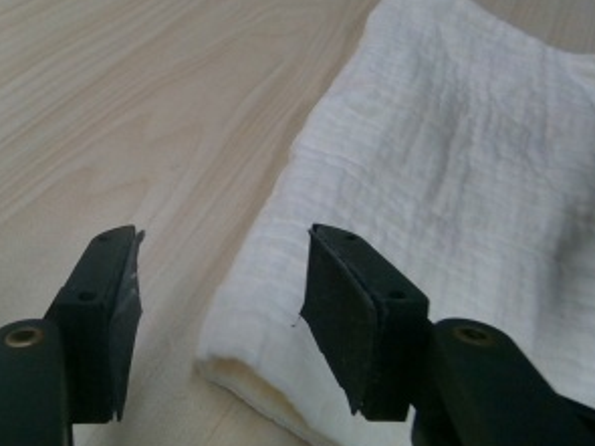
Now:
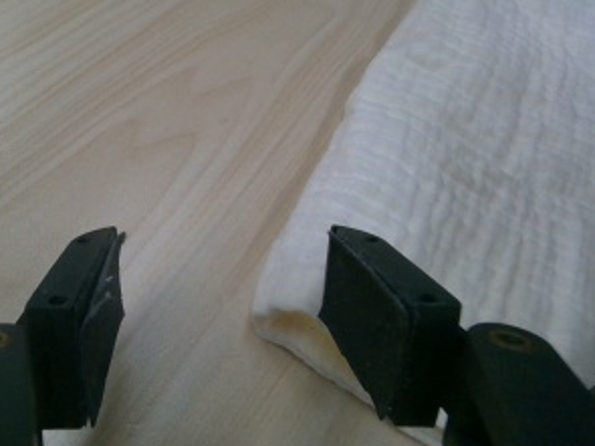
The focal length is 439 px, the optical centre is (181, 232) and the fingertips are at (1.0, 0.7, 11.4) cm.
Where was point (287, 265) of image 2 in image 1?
[227, 311]
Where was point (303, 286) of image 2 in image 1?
[239, 334]
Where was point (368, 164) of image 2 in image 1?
[305, 211]
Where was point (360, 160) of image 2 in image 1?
[298, 207]
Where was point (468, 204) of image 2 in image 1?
[400, 245]
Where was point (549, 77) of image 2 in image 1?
[475, 121]
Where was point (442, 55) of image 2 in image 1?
[377, 103]
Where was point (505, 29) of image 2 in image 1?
[435, 76]
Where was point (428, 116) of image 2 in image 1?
[363, 161]
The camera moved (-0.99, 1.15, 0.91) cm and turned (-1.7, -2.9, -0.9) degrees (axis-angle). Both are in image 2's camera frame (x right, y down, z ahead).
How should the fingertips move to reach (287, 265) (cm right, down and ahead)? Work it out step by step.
Same point in image 1: (227, 311)
Lens distortion: small
Without the rotation = (227, 311) rotated by (1.7, 2.9, 0.9) degrees = (248, 299)
Shift in x = 248 - 287 = -39 px
Pixels from centre = 248 - 181 = 67 px
Depth = (focal length · move right - pixels from centre · move ahead) / shift = (439 · (-0.99) - 67 · 0.91) / (-39) = (-434.61 - 60.97) / (-39) = -495.58 / (-39) = 12.7 cm
Right of the camera = (x - centre x) · depth / focal length = (287 - 181) · 12.7 / 439 = 3.1 cm
Down from the camera = (y - centre y) · depth / focal length = (265 - 232) · 12.7 / 439 = 1.0 cm
Offset = (right, down, depth) - fingertips = (3.1, 1.0, 12.7) - (1.0, 0.7, 11.4) = (2.1, 0.3, 1.3) cm
Between the fingers? maybe
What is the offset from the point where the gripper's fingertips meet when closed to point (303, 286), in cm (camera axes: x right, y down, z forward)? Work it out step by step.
Same point in image 1: (239, 334)
Lens distortion: small
Without the rotation = (239, 334) rotated by (1.7, 2.9, 0.9) degrees = (260, 322)
Shift in x = 260 - 303 = -43 px
Pixels from centre = 260 - 181 = 79 px
Depth = (focal length · move right - pixels from centre · move ahead) / shift = (439 · (-0.99) - 79 · 0.91) / (-43) = (-434.61 - 71.89) / (-43) = -506.5 / (-43) = 11.8 cm
Right of the camera = (x - centre x) · depth / focal length = (303 - 181) · 11.8 / 439 = 3.3 cm
Down from the camera = (y - centre y) · depth / focal length = (286 - 232) · 11.8 / 439 = 1.5 cm
Offset = (right, down, depth) - fingertips = (3.3, 1.5, 11.8) - (1.0, 0.7, 11.4) = (2.3, 0.8, 0.4) cm
Between the fingers? maybe
